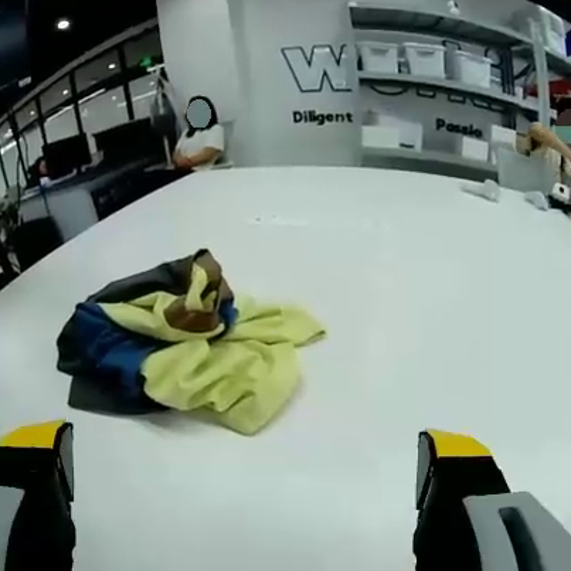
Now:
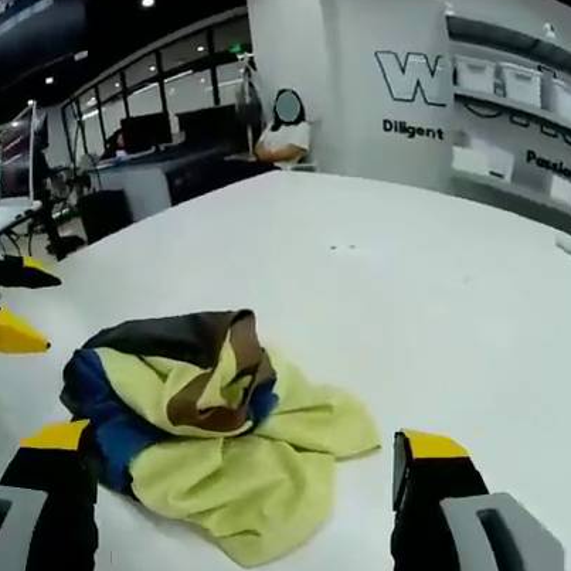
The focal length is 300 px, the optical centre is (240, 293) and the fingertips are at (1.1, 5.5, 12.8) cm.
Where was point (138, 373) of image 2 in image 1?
[130, 308]
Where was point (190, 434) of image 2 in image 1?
[181, 338]
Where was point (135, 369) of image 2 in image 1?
[127, 306]
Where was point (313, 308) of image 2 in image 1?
[251, 261]
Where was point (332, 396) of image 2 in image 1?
[278, 304]
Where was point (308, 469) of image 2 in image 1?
[274, 351]
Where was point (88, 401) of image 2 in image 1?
[94, 340]
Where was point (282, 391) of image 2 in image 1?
[240, 306]
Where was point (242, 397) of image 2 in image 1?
[213, 306]
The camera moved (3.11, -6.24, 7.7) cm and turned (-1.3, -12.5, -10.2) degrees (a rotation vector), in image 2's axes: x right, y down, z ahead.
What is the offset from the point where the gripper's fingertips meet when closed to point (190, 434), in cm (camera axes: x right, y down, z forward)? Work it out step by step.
In image 1: (181, 338)
Lens distortion: too large to triangulate
Estimated depth ≈ 16.9 cm
Right of the camera ≈ -3.1 cm
Down from the camera ≈ 8.7 cm
Offset = (right, down, depth) - fingertips = (-3.1, 8.7, 16.9) - (1.1, 5.5, 12.8) = (-4.2, 3.2, 4.1) cm
Between the fingers? no
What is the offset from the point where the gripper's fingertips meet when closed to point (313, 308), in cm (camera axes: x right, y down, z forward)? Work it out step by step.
In image 1: (251, 261)
Lens distortion: small
Corrected for the turn = (251, 261) rotated by (1.3, 12.5, 10.2) degrees = (324, 261)
Parallax in y = 261 - 308 = -47 px
Pixels from centre = 261 - 293 = -32 px
Depth = (focal length × move down - pixels from centre × move ahead) / parallax = (300 × (-6.24) - (-32) × 7.7) / (-47) = (-1872 - (-246.4)) / (-47) = -1625.6 / (-47) = 34.6 cm
Right of the camera ≈ 8.6 cm
Down from the camera ≈ 1.7 cm
Offset = (right, down, depth) - fingertips = (8.6, 1.7, 34.6) - (1.1, 5.5, 12.8) = (7.5, -3.8, 21.8) cm
Between the fingers? no
